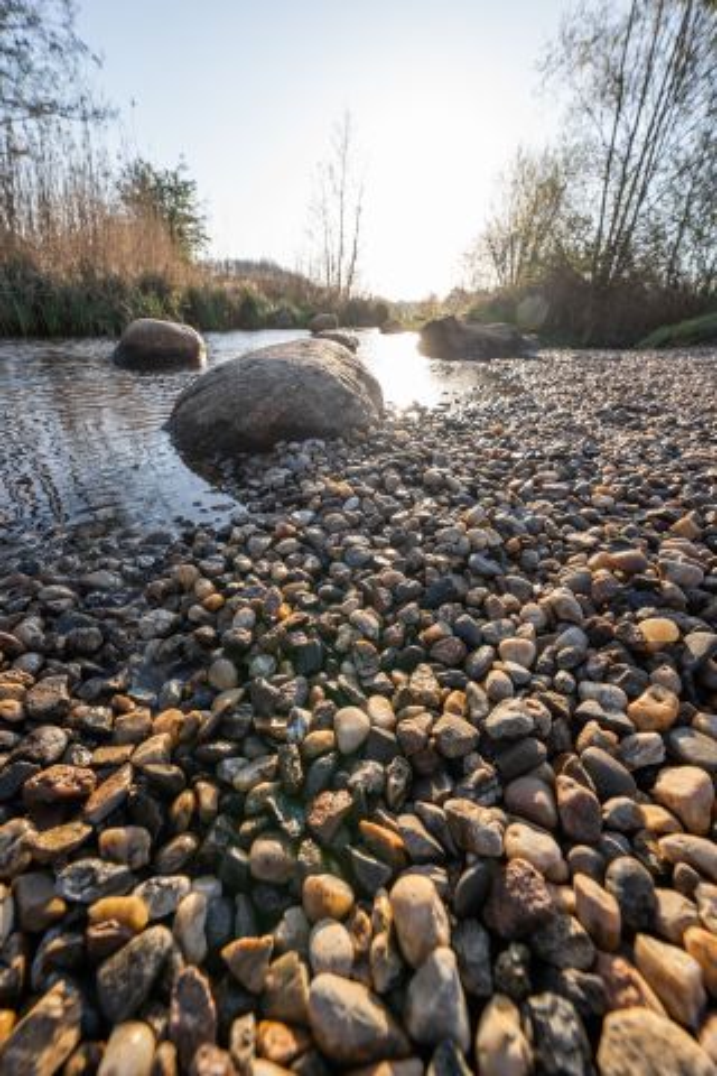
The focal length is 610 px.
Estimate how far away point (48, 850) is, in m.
0.477
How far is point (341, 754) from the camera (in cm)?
56.5
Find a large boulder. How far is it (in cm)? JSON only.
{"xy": [276, 400], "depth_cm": 136.7}
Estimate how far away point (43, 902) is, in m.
0.453
